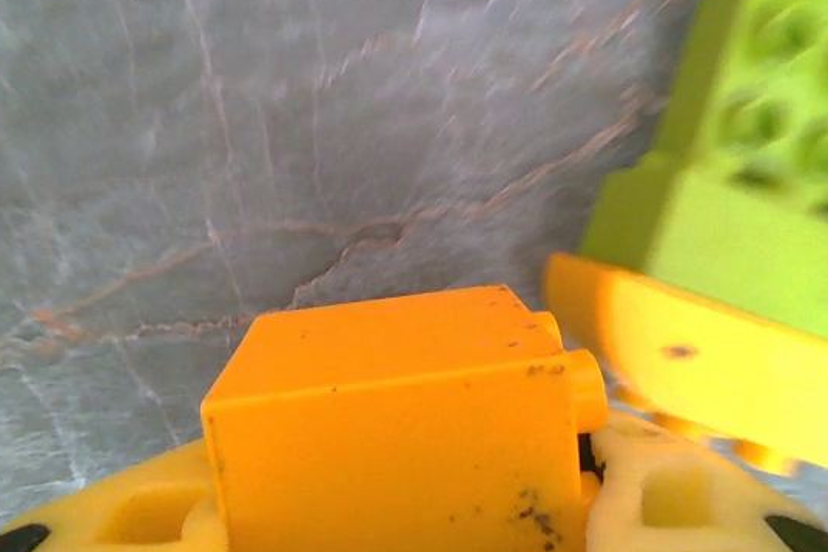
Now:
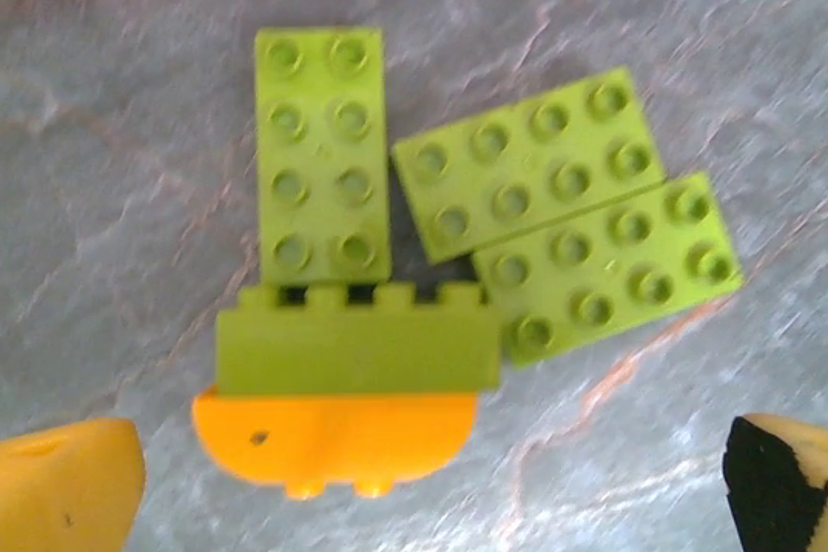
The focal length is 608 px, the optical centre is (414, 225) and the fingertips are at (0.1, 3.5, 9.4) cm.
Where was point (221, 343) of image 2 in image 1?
[678, 213]
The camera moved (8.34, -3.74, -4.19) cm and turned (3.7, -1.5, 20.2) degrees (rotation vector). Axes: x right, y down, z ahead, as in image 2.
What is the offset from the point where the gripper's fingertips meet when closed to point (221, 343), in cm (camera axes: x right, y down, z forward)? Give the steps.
In image 1: (678, 213)
Lens distortion: small
Without the rotation = (678, 213) rotated by (-3.7, 1.5, -20.2) degrees = (682, 158)
Shift in x = 682 − 221 = 461 px
Pixels from centre = 682 − 414 = 268 px
Depth = (focal length × move right − pixels from centre × move ahead) ÷ shift = (608 × 8.34 − 268 × (-4.19)) ÷ 461 = (5070.72 − (-1122.92)) ÷ 461 = 6193.64 ÷ 461 = 13.4 cm
Right of the camera = (x − centre x) × depth ÷ focal length = (221 − 414) × 13.4 ÷ 608 = -4.3 cm
Down from the camera = (y − centre y) × depth ÷ focal length = (343 − 225) × 13.4 ÷ 608 = 2.6 cm
From the fingertips = (right, down, depth) − fingertips = (-4.3, 2.6, 13.4) − (0.1, 3.5, 9.4) = (-4.4, -0.9, 4.0) cm
Between the fingers? no
